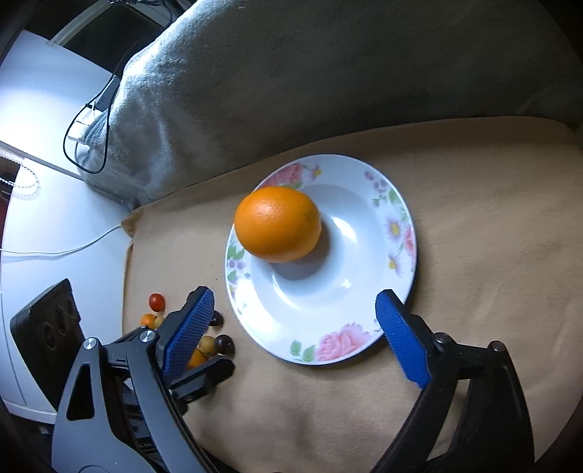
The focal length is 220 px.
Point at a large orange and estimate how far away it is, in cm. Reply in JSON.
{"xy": [278, 225], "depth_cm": 16.7}
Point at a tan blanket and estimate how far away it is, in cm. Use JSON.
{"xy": [472, 211], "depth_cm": 13.7}
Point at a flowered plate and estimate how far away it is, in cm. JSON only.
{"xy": [308, 311], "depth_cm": 19.0}
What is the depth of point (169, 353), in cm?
6.2
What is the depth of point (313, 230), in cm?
17.8
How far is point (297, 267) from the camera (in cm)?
20.8
